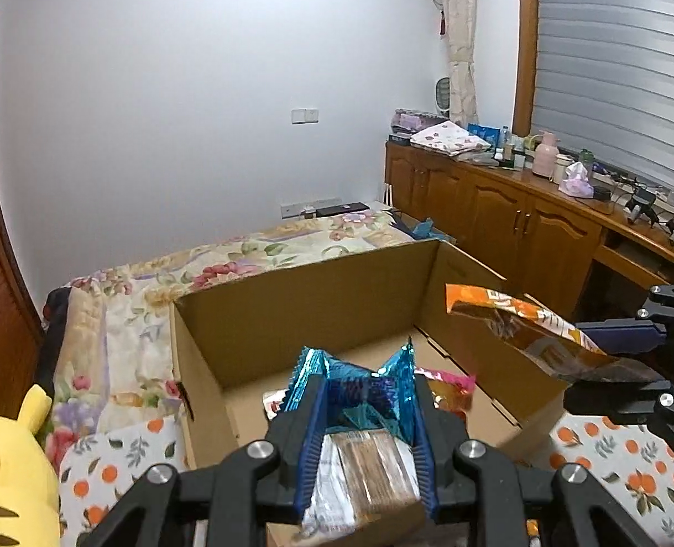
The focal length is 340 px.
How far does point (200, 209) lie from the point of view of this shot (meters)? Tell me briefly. About 1.89 m from the camera.
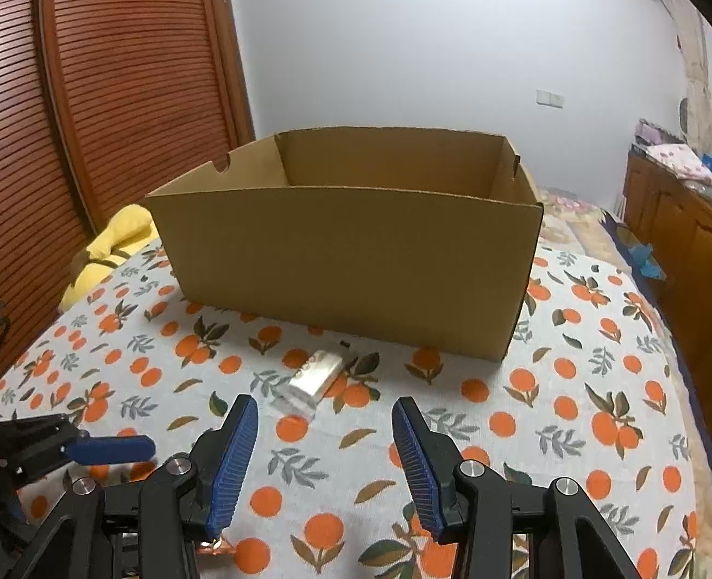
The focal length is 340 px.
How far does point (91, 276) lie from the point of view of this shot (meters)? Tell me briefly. About 0.50 m from the camera.
